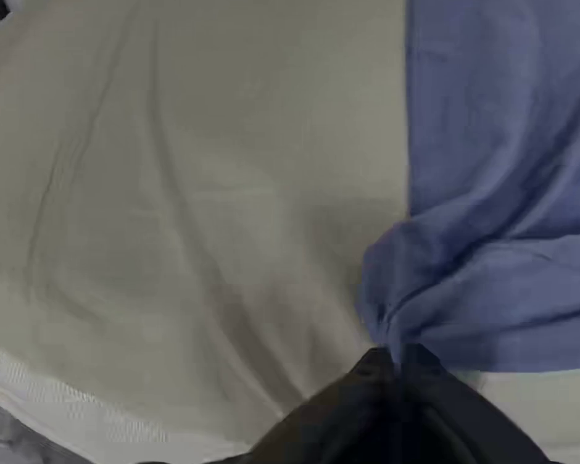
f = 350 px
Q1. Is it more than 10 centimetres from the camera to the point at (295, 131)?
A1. Yes.

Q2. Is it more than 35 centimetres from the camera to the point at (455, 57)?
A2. No.

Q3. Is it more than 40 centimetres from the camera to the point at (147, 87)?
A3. No.

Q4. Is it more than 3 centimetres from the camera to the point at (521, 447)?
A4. Yes.

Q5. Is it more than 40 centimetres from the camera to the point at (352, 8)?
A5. No.

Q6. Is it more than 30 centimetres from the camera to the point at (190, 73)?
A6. No.

